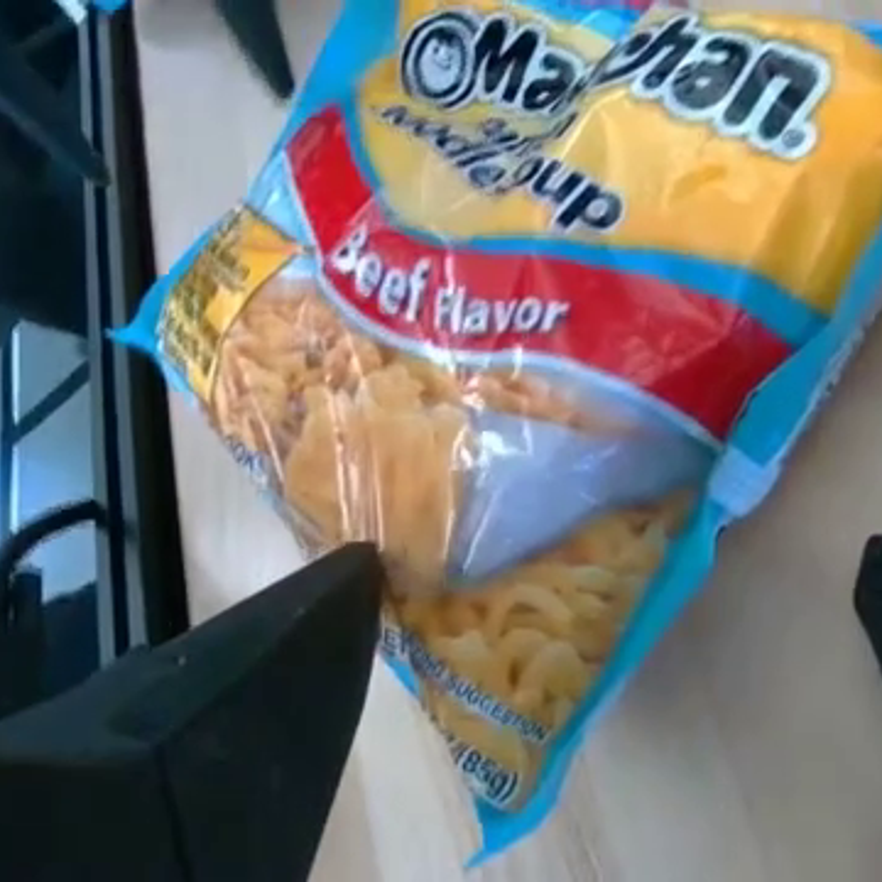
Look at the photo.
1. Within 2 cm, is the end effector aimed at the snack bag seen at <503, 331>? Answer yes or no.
no
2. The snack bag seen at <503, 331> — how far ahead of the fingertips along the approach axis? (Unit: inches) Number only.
0.3
